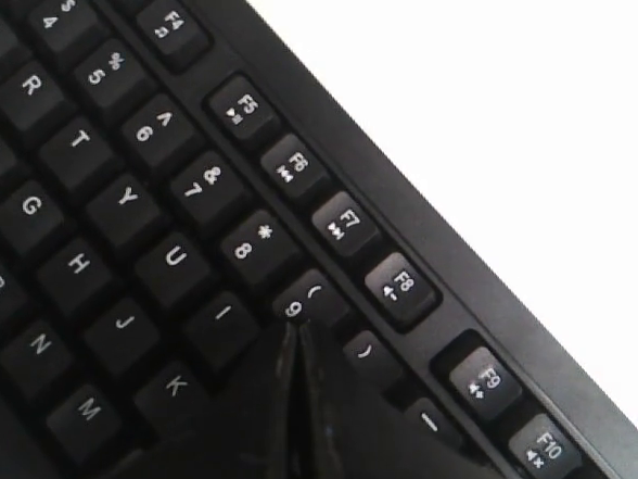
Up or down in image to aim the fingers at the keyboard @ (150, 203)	up
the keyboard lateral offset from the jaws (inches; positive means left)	1.4
